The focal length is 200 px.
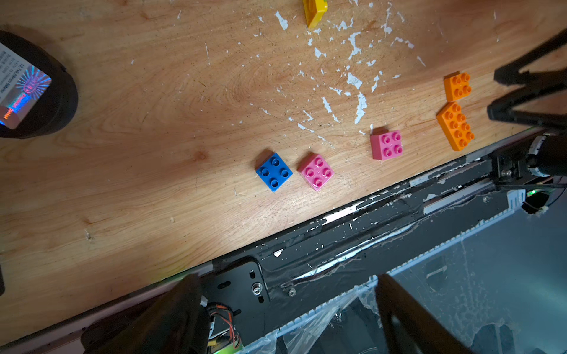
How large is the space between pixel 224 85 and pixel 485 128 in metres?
0.41

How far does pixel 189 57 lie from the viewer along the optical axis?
215 millimetres

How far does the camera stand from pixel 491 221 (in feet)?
1.13

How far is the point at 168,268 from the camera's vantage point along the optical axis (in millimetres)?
232

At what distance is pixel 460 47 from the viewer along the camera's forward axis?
11.56 inches

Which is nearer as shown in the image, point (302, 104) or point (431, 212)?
point (302, 104)

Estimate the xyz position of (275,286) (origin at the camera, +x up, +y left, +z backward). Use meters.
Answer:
(-0.143, 0.015, -0.265)

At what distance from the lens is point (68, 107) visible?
0.18 m

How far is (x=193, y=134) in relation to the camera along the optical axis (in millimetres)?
223

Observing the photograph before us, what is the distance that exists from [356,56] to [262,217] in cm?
23.0

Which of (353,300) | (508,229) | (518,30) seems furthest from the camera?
(508,229)

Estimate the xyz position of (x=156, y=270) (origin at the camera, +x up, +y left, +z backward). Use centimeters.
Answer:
(-10.8, 15.0, -22.9)

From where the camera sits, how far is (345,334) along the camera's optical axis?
0.30m

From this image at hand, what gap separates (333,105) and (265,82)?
0.09m

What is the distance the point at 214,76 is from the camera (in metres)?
0.22

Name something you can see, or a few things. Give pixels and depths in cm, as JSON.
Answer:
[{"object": "blue brick", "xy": [273, 171], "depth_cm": 22.9}]

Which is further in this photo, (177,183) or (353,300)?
(353,300)

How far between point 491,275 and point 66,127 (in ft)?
2.13
